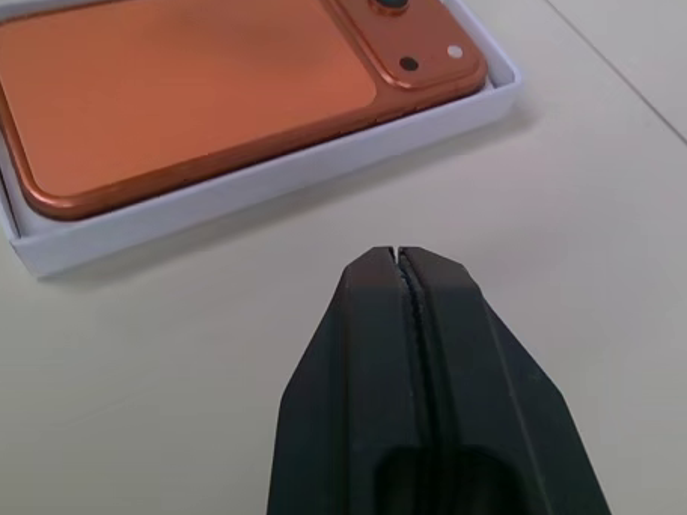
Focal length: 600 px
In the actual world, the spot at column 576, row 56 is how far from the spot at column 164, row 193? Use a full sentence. The spot at column 576, row 56 and the spot at column 164, row 193 sit about 19.2 cm from each other.
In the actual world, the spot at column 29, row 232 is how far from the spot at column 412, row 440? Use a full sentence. The spot at column 29, row 232 and the spot at column 412, row 440 sit about 14.9 cm from each other.
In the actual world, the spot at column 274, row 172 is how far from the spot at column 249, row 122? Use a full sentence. The spot at column 274, row 172 and the spot at column 249, row 122 sit about 1.8 cm from each other.
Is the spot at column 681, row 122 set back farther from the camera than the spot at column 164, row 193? yes
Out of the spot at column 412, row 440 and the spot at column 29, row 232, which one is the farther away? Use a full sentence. Between the spot at column 412, row 440 and the spot at column 29, row 232, the more distant from the lens is the spot at column 29, row 232.
